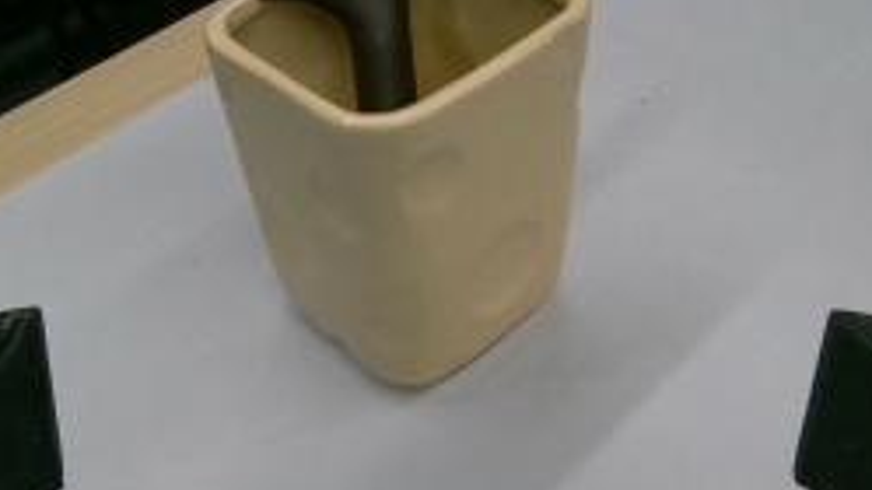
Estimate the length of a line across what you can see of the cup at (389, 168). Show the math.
Physical span ~ 9.9 cm
Endpoints: (260, 219), (576, 95)
Apparent span = sqrt((576 - 260)**2 + (219 - 95)**2) = 339 px
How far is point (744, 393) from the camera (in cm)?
23.9
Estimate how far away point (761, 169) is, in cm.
30.0
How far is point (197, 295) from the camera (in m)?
0.29
